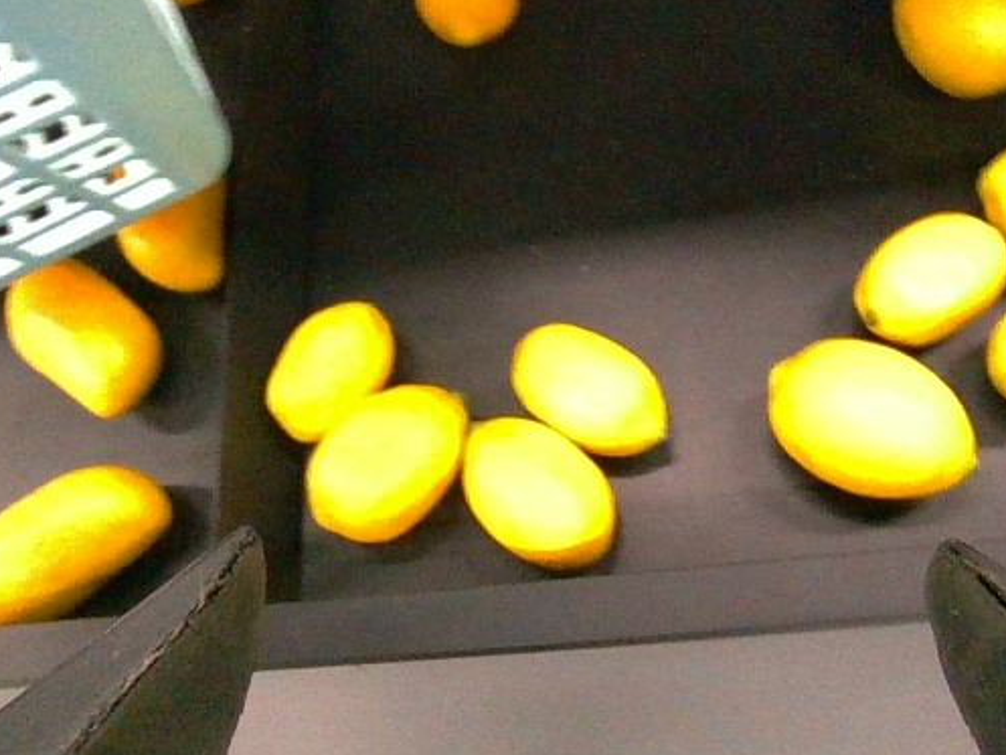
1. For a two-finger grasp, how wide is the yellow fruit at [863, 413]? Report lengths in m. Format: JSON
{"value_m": 0.08}
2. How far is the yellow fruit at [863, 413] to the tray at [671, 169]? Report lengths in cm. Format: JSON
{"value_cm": 20}
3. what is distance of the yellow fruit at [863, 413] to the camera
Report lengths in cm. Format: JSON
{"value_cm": 34}
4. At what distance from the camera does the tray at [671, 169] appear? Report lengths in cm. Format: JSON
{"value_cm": 47}
